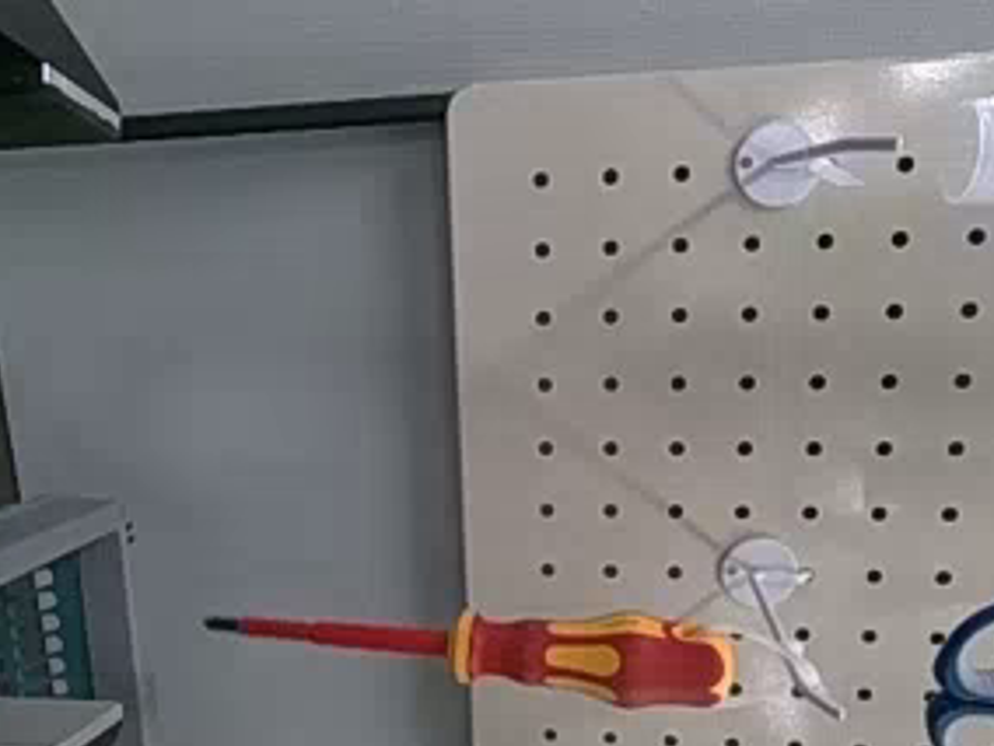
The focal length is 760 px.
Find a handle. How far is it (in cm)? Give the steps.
Pixel: (638, 660)
Opposite edges: (453, 660), (733, 660)
Size in pixels = 733 - 453 = 280 px
Real size ~ 9.7 cm
Distance = focal length * real size / size in pixels = 760 * 9.7 / 280 = 26.3 cm
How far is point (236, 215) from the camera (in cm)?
36.7
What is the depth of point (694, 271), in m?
0.32
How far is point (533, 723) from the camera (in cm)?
37.2
